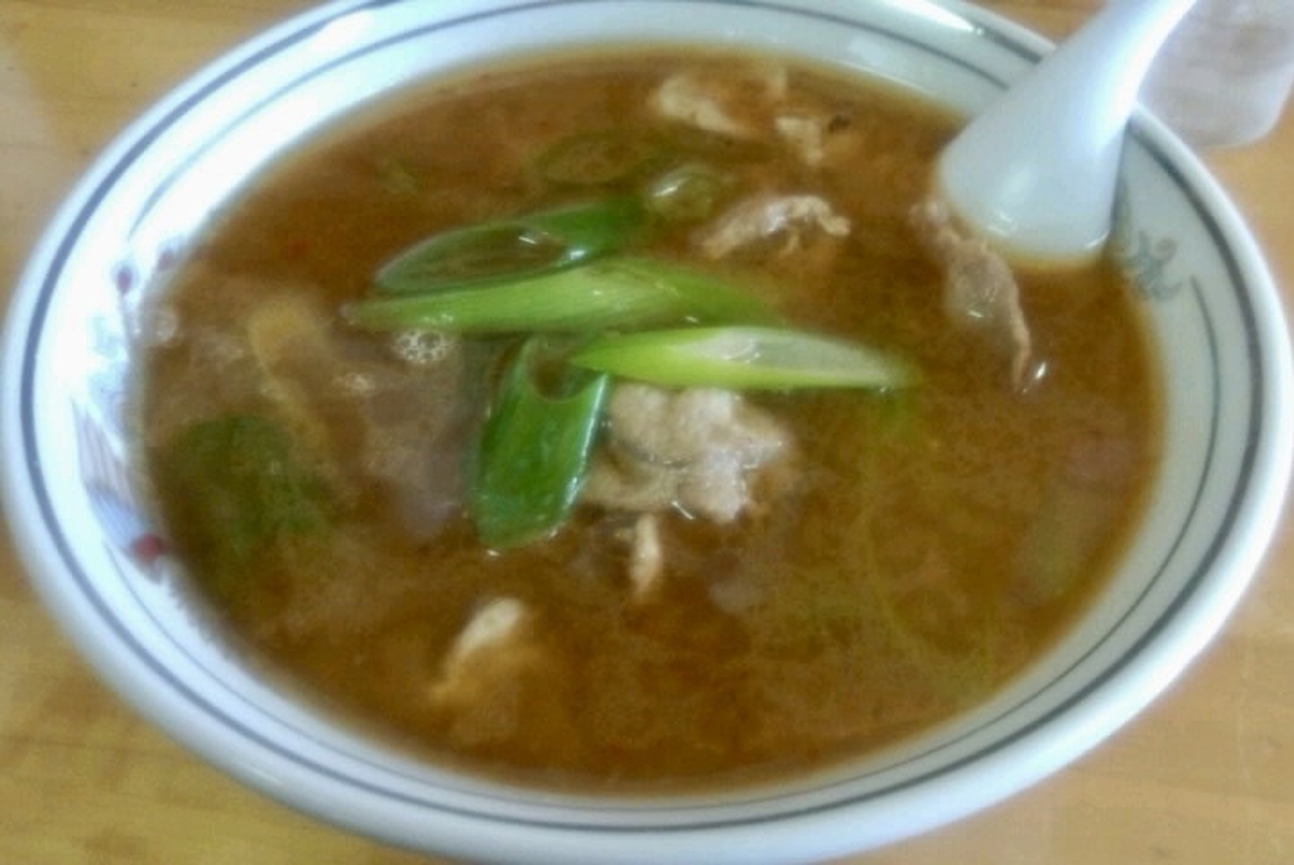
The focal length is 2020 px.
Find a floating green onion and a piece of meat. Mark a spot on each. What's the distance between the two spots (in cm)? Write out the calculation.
Floating green onion: pixel (570, 301), depth: about 32.6 cm
Piece of meat: pixel (368, 404), depth: about 32.0 cm
Difference across the image: about 3.6 cm
Depth difference = 32.6 - 32.0 = 0.6 cm
Total distance = sqrt(difference across the image^2 + depth difference^2) = sqrt(3.6^2 + 0.6^2) = 3.6 cm
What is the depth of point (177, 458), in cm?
31.1
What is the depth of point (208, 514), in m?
0.305
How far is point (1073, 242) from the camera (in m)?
0.334
